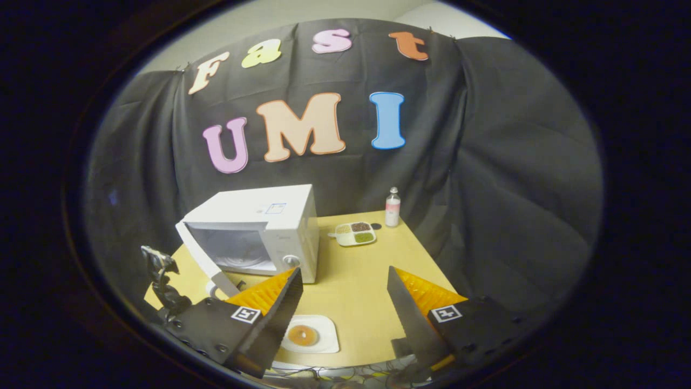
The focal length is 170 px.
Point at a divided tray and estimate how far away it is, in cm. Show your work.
Location: (354, 234)
Edges: (335, 236), (374, 231)
Size in the image = √((374 − 335)² + (236 − 231)²) = 39 px
Actual size ≈ 16.5 cm
Depth = focal length × actual size ÷ size in the image = 170 × 16.5 ÷ 39 = 71.9 cm
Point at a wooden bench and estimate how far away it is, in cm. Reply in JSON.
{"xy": [356, 281], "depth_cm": 47.6}
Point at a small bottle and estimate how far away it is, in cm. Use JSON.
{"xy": [392, 207], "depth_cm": 69.4}
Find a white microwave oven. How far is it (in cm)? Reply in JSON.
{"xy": [270, 227], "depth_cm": 37.0}
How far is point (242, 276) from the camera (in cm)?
48.0
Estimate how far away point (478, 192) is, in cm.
61.7
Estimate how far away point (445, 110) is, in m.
0.620
